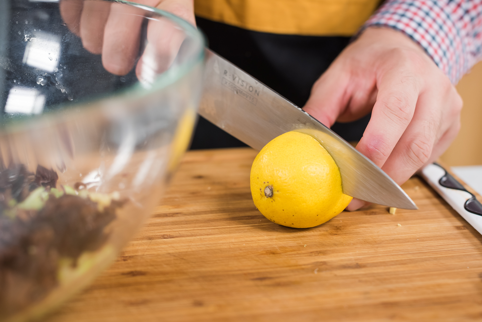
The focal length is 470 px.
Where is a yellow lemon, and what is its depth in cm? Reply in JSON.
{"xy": [296, 182], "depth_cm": 31.6}
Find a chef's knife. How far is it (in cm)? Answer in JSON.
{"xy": [282, 117], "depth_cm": 35.5}
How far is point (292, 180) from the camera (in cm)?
31.6
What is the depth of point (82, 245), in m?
0.25
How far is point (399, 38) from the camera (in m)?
0.43
